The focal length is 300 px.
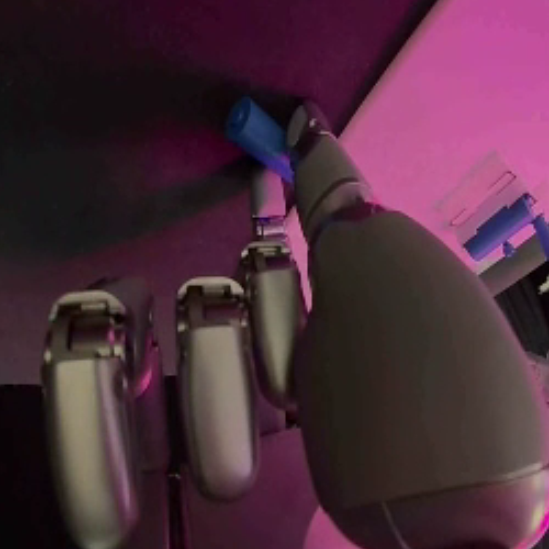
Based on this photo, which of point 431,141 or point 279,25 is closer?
point 279,25

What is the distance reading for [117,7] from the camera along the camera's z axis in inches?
2.65

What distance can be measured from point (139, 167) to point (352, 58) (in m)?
0.093

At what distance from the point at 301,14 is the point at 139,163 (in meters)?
0.079

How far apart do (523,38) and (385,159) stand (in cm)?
8.4

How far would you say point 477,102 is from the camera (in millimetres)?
112

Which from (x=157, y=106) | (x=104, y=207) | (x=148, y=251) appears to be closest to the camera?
(x=157, y=106)

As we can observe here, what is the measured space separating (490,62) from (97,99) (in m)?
0.160

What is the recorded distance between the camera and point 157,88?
0.301 ft

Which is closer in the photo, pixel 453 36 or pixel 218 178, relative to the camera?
pixel 453 36

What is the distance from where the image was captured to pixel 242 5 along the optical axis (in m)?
0.076

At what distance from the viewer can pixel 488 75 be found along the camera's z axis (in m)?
0.100

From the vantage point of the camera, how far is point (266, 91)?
102 mm

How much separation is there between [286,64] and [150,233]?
99mm

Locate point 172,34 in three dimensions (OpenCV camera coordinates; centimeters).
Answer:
(-3.4, -5.8, 7.8)

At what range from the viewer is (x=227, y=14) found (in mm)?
77

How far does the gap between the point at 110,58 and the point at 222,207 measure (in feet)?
0.263

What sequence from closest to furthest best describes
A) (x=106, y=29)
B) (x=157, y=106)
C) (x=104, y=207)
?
(x=106, y=29), (x=157, y=106), (x=104, y=207)

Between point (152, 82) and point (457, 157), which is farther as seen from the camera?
point (457, 157)

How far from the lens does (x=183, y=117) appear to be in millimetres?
103

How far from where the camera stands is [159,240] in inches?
6.16

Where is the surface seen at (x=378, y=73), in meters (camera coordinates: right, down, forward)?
(0.040, -0.065, 0.102)

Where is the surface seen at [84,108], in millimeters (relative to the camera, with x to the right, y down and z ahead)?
(-70, -45, 89)
